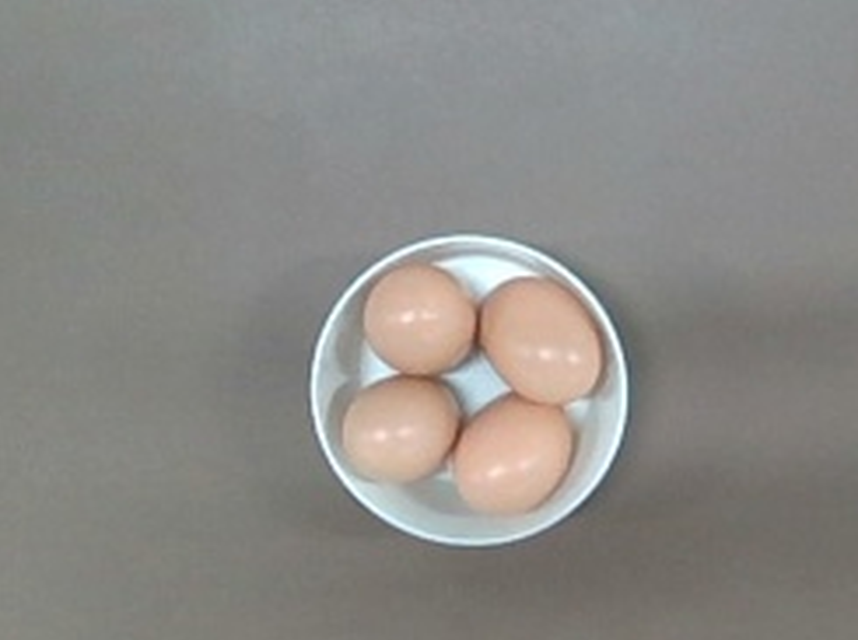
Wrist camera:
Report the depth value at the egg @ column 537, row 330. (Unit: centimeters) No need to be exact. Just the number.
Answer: 51
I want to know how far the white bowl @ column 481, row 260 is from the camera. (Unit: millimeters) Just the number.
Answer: 539
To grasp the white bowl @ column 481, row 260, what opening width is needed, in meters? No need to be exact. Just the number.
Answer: 0.12
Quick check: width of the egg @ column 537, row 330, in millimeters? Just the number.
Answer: 52
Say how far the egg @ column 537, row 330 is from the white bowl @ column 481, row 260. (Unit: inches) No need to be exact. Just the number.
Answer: 2
